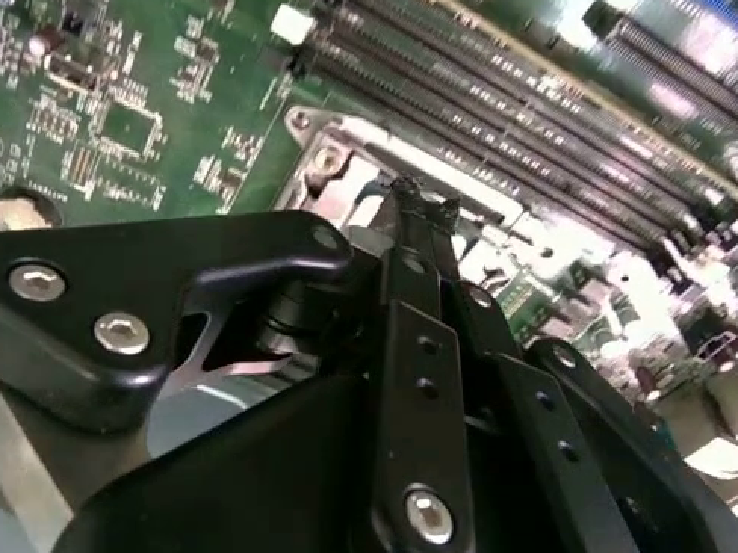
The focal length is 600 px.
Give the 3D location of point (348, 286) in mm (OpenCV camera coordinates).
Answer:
(-4, 2, 112)

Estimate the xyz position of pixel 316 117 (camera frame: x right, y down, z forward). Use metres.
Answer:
(-0.016, -0.048, 0.178)

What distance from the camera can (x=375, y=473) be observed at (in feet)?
0.214

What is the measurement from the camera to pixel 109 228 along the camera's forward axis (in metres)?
0.087

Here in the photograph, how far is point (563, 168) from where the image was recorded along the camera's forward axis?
0.185 meters

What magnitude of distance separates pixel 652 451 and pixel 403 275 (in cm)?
5.1

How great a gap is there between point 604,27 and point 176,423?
7.61 inches

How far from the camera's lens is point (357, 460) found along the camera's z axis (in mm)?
72

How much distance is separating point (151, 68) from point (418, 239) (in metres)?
0.097

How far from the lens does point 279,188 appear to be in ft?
0.637

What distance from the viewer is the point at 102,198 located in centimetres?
19.9

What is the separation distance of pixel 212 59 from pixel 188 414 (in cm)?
13.3

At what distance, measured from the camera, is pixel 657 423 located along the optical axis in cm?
24.8

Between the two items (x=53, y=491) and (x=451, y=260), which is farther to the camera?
(x=451, y=260)

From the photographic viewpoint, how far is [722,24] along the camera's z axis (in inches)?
6.28

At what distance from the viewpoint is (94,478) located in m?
0.066

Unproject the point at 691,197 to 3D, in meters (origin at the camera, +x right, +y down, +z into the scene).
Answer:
(0.102, -0.025, 0.188)

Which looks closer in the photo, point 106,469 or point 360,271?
point 106,469

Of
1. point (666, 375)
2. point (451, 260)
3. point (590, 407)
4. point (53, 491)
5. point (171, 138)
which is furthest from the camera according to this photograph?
point (666, 375)

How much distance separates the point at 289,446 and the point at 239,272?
1.26 inches

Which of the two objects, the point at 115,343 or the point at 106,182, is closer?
the point at 115,343

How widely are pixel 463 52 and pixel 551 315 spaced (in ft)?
0.335

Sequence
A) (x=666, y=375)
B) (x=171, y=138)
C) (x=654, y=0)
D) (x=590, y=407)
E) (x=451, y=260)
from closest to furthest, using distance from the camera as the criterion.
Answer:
(x=590, y=407)
(x=451, y=260)
(x=654, y=0)
(x=171, y=138)
(x=666, y=375)
